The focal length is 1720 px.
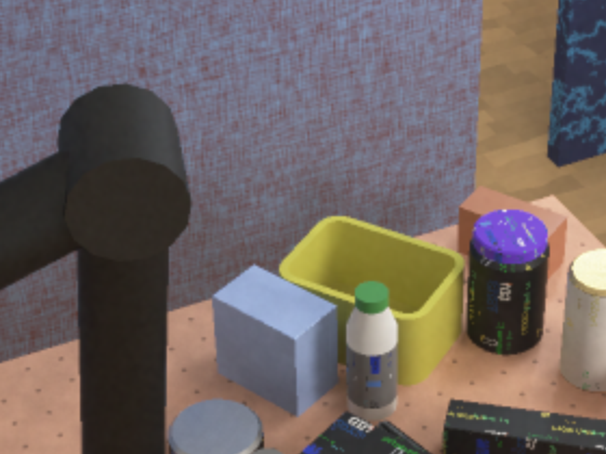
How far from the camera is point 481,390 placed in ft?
5.243

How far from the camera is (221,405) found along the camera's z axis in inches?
60.59

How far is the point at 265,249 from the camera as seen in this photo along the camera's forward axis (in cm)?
196.0

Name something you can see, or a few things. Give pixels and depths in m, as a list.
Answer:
- bottle (371,353): 1.519 m
- can (600,321): 1.535 m
- box (537,444): 1.481 m

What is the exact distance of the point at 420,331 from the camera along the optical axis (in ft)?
5.152

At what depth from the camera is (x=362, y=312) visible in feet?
4.935

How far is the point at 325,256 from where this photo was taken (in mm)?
1695

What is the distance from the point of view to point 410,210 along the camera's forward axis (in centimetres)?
202.2

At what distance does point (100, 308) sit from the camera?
1.165 metres
